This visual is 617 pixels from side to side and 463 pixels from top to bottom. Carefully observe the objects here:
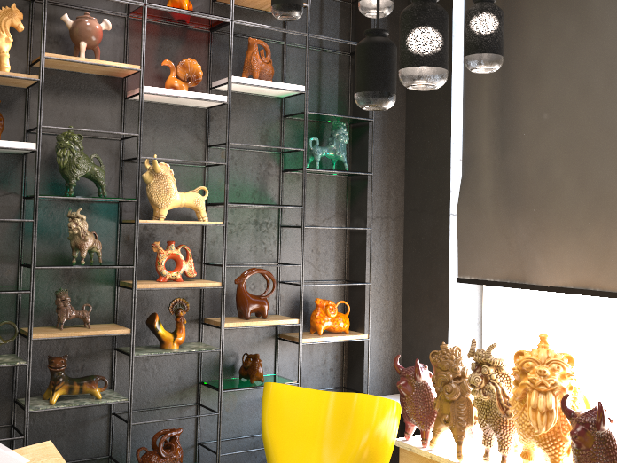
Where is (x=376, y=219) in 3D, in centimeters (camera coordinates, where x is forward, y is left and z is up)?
(495, -43, 8)

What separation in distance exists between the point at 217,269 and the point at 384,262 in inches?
42.9

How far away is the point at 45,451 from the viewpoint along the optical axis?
3532 millimetres

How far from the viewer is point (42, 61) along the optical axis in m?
3.75

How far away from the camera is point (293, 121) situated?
4.82 m

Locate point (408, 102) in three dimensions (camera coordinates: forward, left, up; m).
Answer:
(5.04, -0.65, 0.84)

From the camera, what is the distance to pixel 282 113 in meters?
4.77

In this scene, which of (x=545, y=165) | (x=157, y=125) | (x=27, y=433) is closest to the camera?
(x=27, y=433)

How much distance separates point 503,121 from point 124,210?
7.02 ft

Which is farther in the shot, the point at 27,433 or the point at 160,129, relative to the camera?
the point at 160,129

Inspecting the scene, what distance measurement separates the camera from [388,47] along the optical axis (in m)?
2.23

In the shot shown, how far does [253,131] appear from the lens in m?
4.68

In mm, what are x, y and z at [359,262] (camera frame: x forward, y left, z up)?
(4970, -323, -197)

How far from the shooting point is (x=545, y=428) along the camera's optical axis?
10.6 ft

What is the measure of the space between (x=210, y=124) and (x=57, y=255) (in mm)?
1127

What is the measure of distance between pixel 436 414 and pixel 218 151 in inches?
74.8

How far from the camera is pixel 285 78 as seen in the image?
15.7 feet

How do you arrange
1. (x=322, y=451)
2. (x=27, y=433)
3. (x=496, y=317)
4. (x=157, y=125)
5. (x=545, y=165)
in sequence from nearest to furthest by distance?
(x=322, y=451)
(x=27, y=433)
(x=545, y=165)
(x=157, y=125)
(x=496, y=317)

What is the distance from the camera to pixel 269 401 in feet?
11.9

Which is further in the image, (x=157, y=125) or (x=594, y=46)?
(x=157, y=125)

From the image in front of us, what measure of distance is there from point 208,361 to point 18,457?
4.55 feet

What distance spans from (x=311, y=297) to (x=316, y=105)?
1206 millimetres
